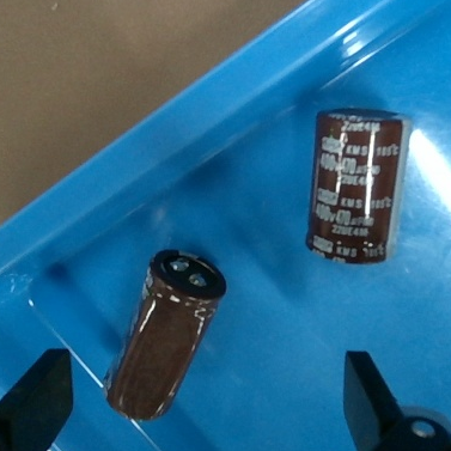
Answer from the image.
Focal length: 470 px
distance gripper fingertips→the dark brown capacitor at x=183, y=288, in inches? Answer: approx. 1.3 in
